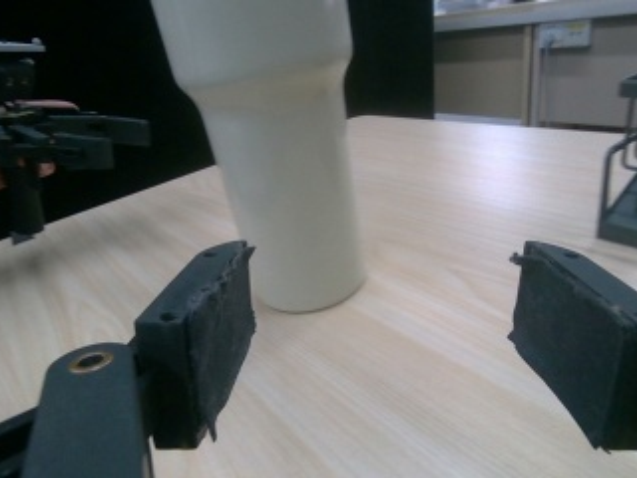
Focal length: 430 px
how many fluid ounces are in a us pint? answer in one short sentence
there are 16 us fluid ounces in a us pint.

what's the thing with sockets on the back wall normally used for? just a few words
plugging in electrical devices

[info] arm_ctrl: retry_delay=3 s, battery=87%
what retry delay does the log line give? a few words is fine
3 s

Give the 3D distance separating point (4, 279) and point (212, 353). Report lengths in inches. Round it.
~16 inches

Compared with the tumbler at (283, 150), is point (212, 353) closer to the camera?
Yes.

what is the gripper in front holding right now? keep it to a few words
nothing, the jaws are open

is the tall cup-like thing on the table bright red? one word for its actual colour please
white

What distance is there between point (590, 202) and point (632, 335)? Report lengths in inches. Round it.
I get 13 inches.

